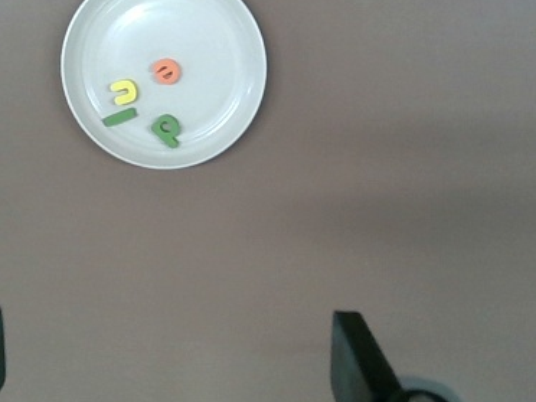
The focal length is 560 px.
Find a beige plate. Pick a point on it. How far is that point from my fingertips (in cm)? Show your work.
Where the fingertips would meet: at (172, 323), depth ≈ 16.4 cm
Beige plate: at (164, 10), depth ≈ 54.8 cm
Forward = object depth − fingertip depth = 54.8 − 16.4 = 38.4 cm
Right of the fingertips ≈ -3.3 cm
Down from the fingertips ≈ -16.7 cm
Distance = √(forward² + right² + down²) = √(38.4² + (-3.3)² + (-16.7)²) = 42.0 cm
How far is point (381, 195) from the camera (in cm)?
58.7
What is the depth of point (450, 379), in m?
0.62
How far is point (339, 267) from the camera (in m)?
0.60
